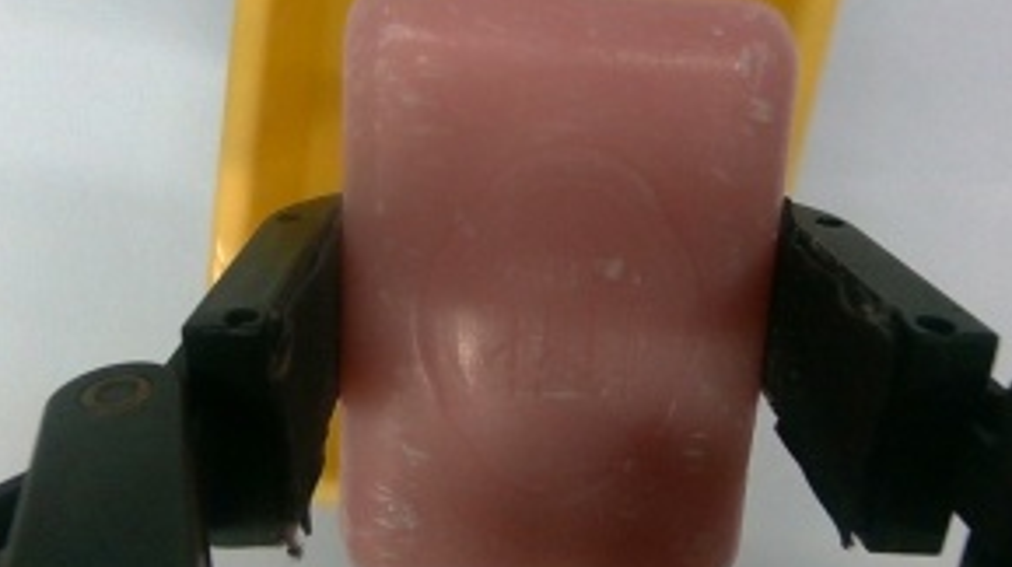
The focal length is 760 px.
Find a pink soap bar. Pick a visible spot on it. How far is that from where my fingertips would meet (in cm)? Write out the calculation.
Where the fingertips would meet: pixel (531, 264), depth: about 11.2 cm
Pink soap bar: pixel (569, 113), depth: about 8.2 cm
Forward = object depth - fingertip depth = 8.2 - 11.2 = -3.0 cm
Right of the fingertips: about 0.2 cm
Down from the fingertips: about -1.8 cm
Total distance = sqrt(forward^2 + right^2 + down^2) = sqrt((-3.0)^2 + 0.2^2 + (-1.8)^2) = 3.5 cm
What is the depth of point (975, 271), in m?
0.161
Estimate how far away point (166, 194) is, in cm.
16.3
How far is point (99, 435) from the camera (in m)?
0.061
